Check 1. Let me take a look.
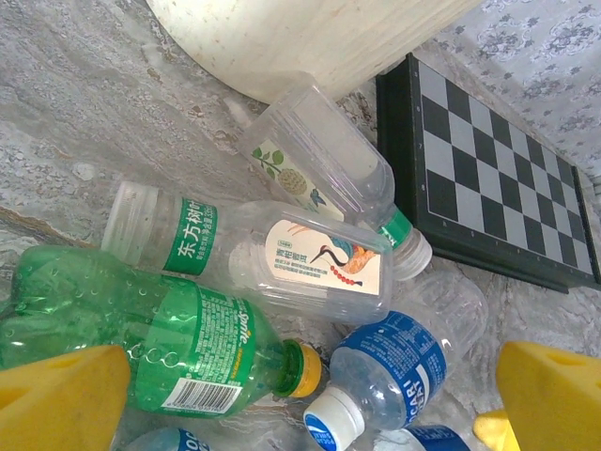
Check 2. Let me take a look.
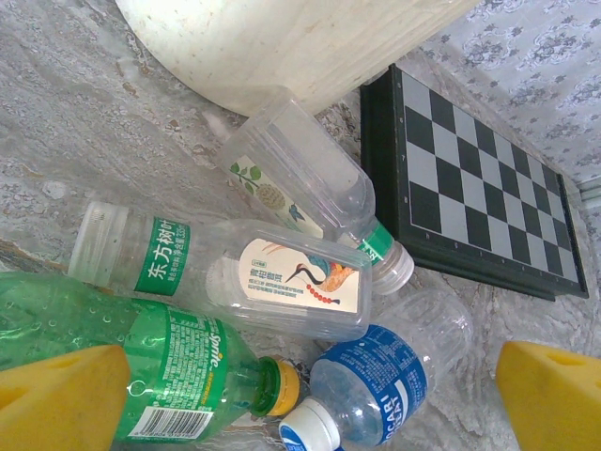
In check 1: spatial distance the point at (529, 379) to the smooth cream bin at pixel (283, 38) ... 21.3cm
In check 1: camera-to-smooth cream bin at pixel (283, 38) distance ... 22.2cm
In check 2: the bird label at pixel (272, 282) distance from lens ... 19.2cm
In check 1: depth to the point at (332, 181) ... 23.7cm
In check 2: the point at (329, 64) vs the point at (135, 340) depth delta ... 7.7cm
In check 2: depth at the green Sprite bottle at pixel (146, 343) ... 15.1cm
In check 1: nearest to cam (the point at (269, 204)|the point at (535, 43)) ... the point at (269, 204)
